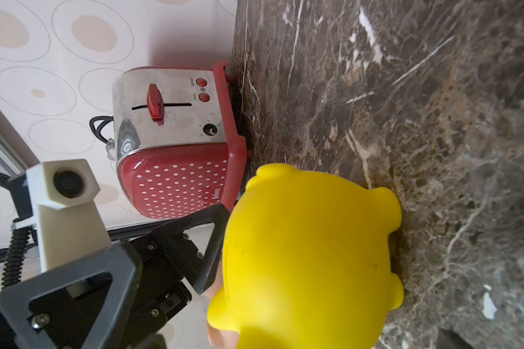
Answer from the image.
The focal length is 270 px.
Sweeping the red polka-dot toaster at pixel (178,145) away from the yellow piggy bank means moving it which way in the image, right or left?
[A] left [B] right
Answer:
A
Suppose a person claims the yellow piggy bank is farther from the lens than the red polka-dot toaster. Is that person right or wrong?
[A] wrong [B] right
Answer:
A
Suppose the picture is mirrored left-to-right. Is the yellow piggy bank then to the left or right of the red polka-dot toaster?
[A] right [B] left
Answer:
B
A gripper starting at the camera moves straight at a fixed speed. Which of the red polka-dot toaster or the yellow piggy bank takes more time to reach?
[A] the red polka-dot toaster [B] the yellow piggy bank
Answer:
A
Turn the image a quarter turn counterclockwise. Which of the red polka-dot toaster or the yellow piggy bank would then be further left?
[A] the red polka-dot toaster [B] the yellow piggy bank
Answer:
A
